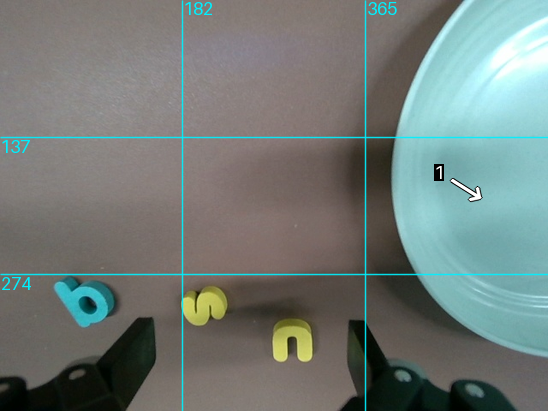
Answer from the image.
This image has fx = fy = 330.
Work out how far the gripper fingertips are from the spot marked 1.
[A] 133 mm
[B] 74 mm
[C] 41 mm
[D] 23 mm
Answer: A
